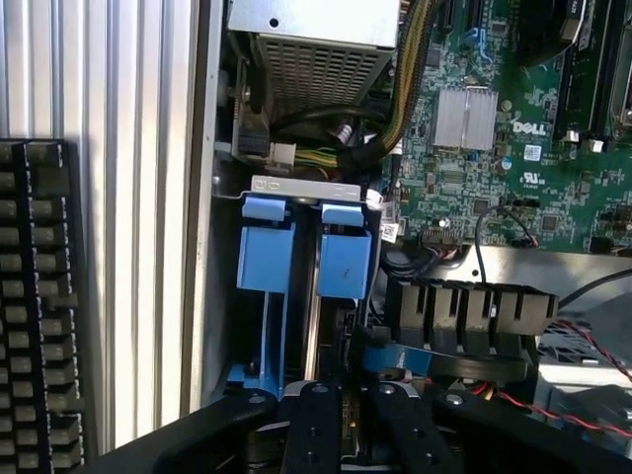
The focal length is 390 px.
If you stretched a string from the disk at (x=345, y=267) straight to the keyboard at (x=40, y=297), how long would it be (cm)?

~25.3 cm

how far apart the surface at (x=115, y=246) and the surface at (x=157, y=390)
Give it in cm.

~13.0 cm

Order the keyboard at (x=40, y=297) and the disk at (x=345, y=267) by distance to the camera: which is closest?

the disk

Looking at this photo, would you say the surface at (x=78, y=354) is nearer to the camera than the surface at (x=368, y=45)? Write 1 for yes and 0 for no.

0

